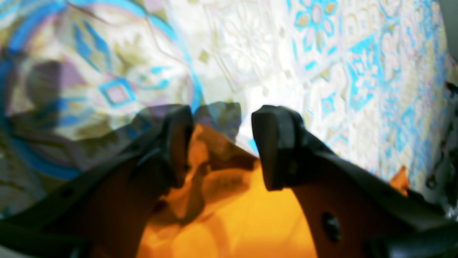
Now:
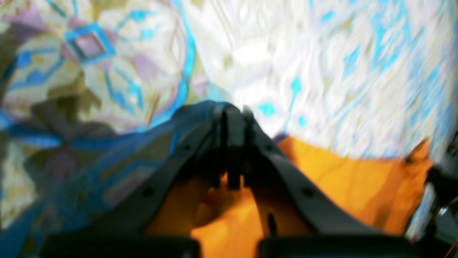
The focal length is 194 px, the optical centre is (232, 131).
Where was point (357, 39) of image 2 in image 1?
[336, 82]
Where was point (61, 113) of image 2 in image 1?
[87, 149]
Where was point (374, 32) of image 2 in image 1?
[349, 78]
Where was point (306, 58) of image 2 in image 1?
[293, 99]
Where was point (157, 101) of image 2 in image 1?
hidden
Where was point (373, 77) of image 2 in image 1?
[350, 113]
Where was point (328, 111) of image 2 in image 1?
hidden
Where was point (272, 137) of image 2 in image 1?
hidden
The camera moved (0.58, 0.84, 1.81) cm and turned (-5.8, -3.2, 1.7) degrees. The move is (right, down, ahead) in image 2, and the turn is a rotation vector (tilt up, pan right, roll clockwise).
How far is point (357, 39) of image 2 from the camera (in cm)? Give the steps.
Match in image 1: (336, 82)
Lens distortion: small
With the camera's turn undone = (336, 82) rotated by (5.8, 3.2, -1.7) degrees = (352, 55)
Shift in y = 55 − 39 = 16 px
Pixels from centre = 55 − 131 = -76 px
Depth = (focal length × move down − pixels from centre × move ahead) ÷ shift = (194 × 0.84 − (-76) × 1.81) ÷ 16 = (162.96 − (-137.56)) ÷ 16 = 300.52 ÷ 16 = 18.8 cm
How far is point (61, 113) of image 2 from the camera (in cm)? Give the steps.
Match in image 1: (87, 149)
Lens distortion: small
With the camera's turn undone = (87, 149) rotated by (5.8, 3.2, -1.7) degrees = (104, 133)
Shift in x = 104 − 61 = 43 px
Pixels from centre = 104 − 232 = -128 px
Depth = (focal length × move right − pixels from centre × move ahead) ÷ shift = (194 × 0.58 − (-128) × 1.81) ÷ 43 = (112.52 − (-231.68)) ÷ 43 = 344.2 ÷ 43 = 8.0 cm
